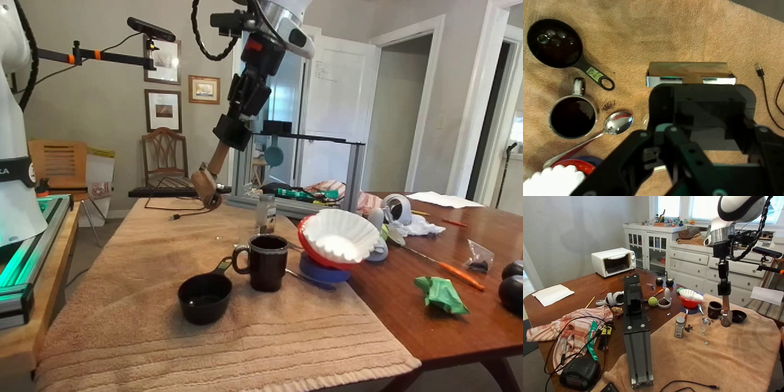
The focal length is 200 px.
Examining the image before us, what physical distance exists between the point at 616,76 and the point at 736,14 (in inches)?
12.50

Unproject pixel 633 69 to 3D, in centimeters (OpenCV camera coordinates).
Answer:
(-4.1, -6.1, 43.1)

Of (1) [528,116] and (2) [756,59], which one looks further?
(2) [756,59]

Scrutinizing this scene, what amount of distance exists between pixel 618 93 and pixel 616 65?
5.8 cm

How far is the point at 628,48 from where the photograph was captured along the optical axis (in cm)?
42.5

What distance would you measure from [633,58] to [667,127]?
1.060 feet

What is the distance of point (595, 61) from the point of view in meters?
0.42

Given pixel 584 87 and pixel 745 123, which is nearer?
pixel 745 123

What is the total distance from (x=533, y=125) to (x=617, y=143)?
0.16 metres

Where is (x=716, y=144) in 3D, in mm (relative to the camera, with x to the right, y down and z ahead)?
(49, 36, 153)

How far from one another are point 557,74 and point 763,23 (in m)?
0.48

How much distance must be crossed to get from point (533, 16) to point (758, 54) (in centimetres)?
49.6

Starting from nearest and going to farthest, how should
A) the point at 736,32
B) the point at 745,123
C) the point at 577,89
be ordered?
the point at 745,123, the point at 577,89, the point at 736,32

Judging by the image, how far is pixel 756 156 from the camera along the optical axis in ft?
0.34

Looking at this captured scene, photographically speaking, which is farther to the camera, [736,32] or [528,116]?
[736,32]

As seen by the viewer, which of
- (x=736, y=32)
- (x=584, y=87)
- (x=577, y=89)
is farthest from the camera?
(x=736, y=32)

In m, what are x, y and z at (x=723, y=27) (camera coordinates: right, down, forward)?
(0.166, -0.168, 0.459)

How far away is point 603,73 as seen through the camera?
387 millimetres

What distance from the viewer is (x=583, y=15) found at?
407mm

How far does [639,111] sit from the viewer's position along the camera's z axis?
0.43 meters

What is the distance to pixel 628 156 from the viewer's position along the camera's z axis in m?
0.10

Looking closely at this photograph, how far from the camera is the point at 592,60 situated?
416 millimetres

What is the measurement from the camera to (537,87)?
395 mm
